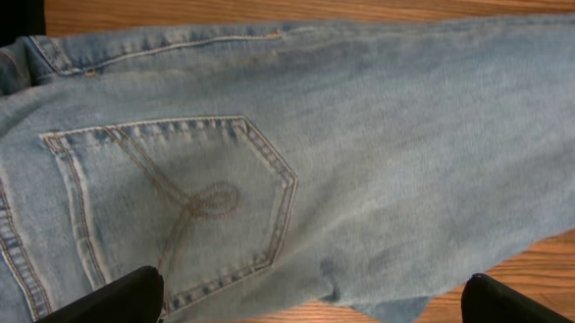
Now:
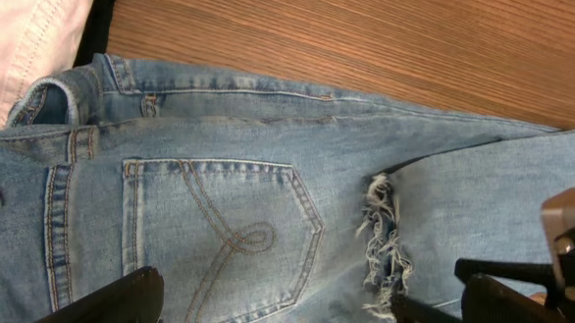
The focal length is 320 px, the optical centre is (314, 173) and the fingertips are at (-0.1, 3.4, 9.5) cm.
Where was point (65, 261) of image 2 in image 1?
[18, 243]
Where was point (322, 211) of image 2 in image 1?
[292, 162]
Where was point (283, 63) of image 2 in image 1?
[230, 11]
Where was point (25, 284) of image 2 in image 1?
out of view
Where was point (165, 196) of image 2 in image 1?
[107, 168]
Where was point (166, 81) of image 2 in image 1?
[100, 53]
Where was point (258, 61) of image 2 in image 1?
[202, 15]
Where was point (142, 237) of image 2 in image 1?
[91, 211]
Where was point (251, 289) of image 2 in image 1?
[218, 253]
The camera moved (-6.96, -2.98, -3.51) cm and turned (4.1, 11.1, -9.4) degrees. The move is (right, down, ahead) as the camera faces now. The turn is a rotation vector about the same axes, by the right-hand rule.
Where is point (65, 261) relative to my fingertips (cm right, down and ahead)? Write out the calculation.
In image 1: (18, 243)
Lens distortion: small
Without the rotation = (18, 243) rotated by (-4.1, -11.1, 9.4) degrees = (-143, 219)
Disparity in x = -143 - 65 = -208 px
Pixels from centre = -143 - 314 = -457 px
Depth = (focal length * move right - pixels from centre * move ahead) / disparity = (320 * (-6.96) - (-457) * (-3.51)) / (-208) = (-2227.2 - 1604.07) / (-208) = -3831.27 / (-208) = 18.4 cm
Right of the camera: about -14.5 cm
Down from the camera: about 5.2 cm
Offset = (right, down, depth) - fingertips = (-14.5, 5.2, 18.4) - (-0.1, 3.4, 9.5) = (-14.4, 1.8, 8.9) cm
Between the fingers? no
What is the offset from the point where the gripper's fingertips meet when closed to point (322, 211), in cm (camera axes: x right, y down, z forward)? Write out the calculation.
In image 1: (292, 162)
Lens distortion: small
Without the rotation = (292, 162) rotated by (-4.1, -11.1, 9.4) degrees = (229, 176)
Disparity in x = 229 - 322 = -93 px
Pixels from centre = 229 - 314 = -85 px
Depth = (focal length * move right - pixels from centre * move ahead) / disparity = (320 * (-6.96) - (-85) * (-3.51)) / (-93) = (-2227.2 - 298.35) / (-93) = -2525.55 / (-93) = 27.2 cm
Right of the camera = (x - centre x) * depth / focal length = (322 - 314) * 27.2 / 320 = 0.7 cm
Down from the camera = (y - centre y) * depth / focal length = (211 - 173) * 27.2 / 320 = 3.2 cm
Offset = (right, down, depth) - fingertips = (0.7, 3.2, 27.2) - (-0.1, 3.4, 9.5) = (0.8, -0.2, 17.7) cm
Between the fingers? no
